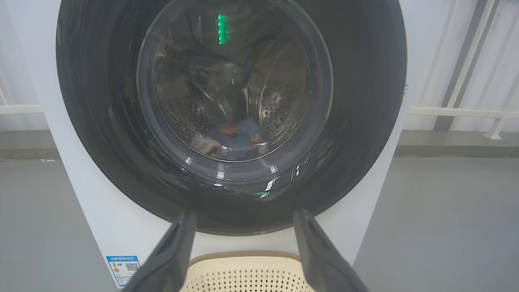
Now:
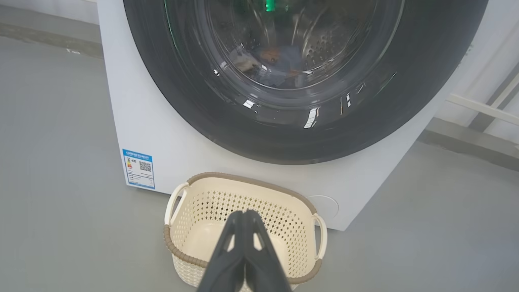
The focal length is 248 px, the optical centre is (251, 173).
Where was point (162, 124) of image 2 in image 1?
[139, 222]
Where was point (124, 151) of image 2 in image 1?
[108, 258]
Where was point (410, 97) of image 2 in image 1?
[365, 143]
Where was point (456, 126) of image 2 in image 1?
[422, 132]
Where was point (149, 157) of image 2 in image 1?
[134, 257]
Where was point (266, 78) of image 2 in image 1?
[229, 155]
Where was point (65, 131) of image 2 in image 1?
[46, 245]
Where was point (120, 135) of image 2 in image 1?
[99, 242]
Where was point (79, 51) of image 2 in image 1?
[50, 158]
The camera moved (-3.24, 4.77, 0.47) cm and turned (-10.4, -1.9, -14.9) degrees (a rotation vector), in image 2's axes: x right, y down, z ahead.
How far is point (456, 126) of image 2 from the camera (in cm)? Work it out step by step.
In image 1: (422, 132)
Lens distortion: small
Corrected for the turn = (422, 132) rotated by (10.4, 1.9, 14.9) degrees = (451, 133)
Parallax in y = 133 - 126 = 7 px, too small to triangulate
Estimated depth ≈ 134.5 cm
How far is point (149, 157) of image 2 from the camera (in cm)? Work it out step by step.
In image 1: (134, 257)
Lens distortion: small
Corrected for the turn = (134, 257) rotated by (10.4, 1.9, 14.9) degrees = (136, 179)
Parallax in y = 179 - 157 = 22 px
Pixels from centre = 179 - 173 = 6 px
Depth = (focal length · move down - pixels from centre · move ahead) / parallax = (248 · 4.77 - 6 · 0.47) / 22 = (1182.96 - 2.82) / 22 = 1180.14 / 22 = 53.6 cm
